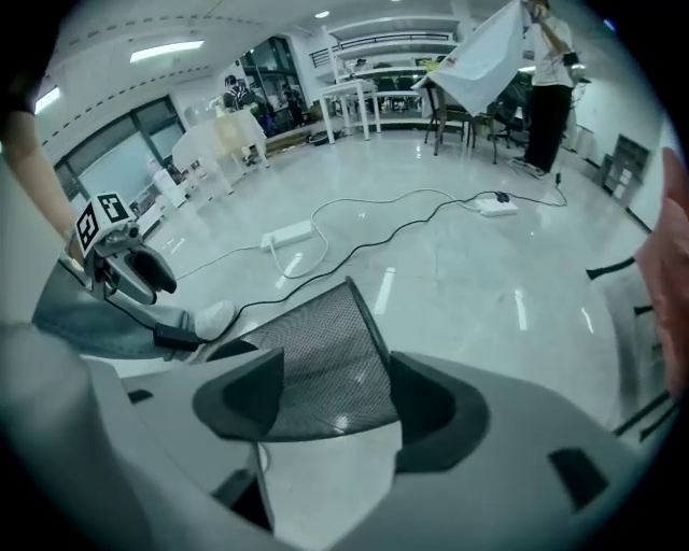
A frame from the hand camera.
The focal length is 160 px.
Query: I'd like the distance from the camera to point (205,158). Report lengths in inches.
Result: 44.2
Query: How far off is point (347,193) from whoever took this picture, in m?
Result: 0.813
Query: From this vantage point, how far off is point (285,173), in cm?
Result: 135.3
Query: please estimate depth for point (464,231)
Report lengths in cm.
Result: 48.5
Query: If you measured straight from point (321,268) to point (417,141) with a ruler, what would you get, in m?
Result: 1.924
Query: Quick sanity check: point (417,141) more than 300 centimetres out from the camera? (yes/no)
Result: no
